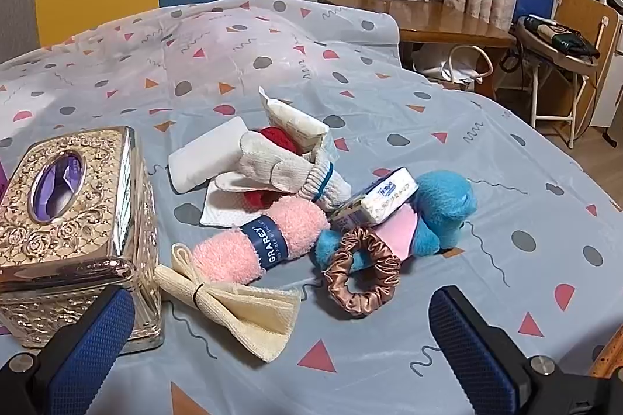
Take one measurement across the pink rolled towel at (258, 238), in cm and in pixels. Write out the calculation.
Physical span ≈ 4.1 cm
Edges: (250, 222), (274, 265)
Apparent span = √((274 - 250)² + (265 - 222)²) = 49 px
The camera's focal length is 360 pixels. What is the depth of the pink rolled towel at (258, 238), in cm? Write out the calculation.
Depth = focal length × physical span / apparent span = 360 × 4.1 / 49 = 30.1 cm
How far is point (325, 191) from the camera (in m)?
0.337
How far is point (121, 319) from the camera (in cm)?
9.7
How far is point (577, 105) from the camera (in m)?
1.401
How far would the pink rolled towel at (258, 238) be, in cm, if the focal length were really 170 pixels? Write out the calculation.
Depth = focal length × physical span / apparent span = 170 × 4.1 / 49 = 14.2 cm
